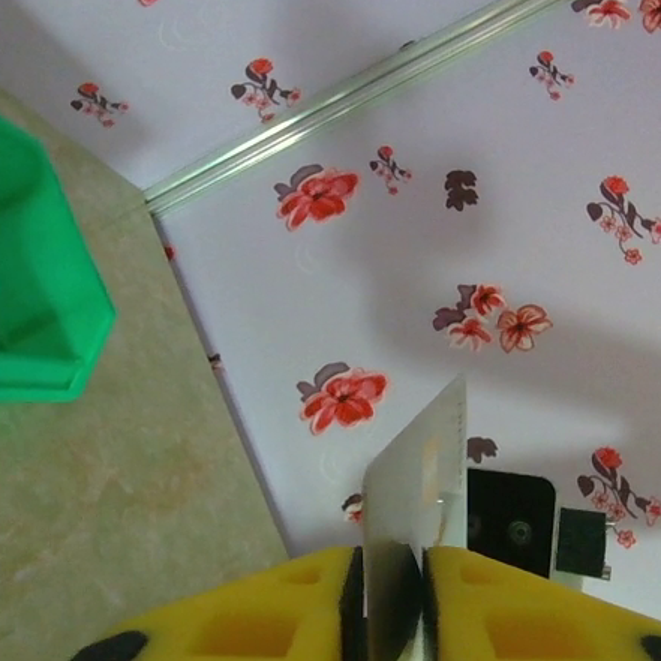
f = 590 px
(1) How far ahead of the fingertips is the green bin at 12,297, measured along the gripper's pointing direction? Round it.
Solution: 30 cm.
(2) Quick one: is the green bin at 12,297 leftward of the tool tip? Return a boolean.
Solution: True
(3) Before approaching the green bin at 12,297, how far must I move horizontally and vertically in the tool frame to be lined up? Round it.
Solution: Left 26 cm / down 9 cm.
